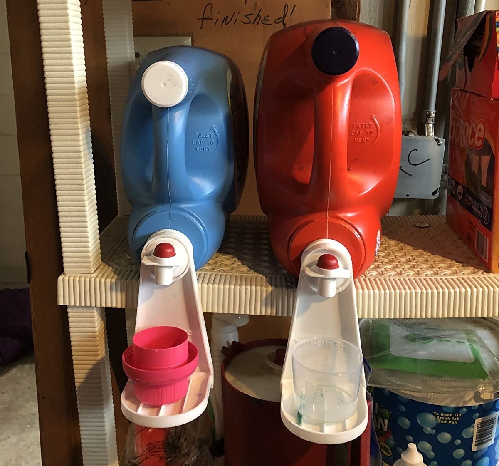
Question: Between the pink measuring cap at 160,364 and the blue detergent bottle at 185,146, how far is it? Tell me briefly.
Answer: I get 21.9 cm.

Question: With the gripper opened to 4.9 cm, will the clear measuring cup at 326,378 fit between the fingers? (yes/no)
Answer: No.

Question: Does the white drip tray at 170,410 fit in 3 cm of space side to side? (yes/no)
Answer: No.

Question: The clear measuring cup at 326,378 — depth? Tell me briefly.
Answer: 75.9 cm.

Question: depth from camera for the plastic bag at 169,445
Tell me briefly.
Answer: 88.8 cm, roughly.

